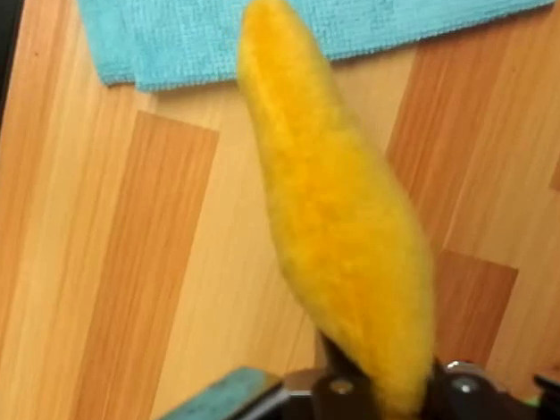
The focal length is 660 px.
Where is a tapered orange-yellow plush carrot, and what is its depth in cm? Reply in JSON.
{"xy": [347, 232], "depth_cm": 14.2}
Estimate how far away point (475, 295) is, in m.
0.247
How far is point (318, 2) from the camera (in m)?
0.218
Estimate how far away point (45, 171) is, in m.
0.241
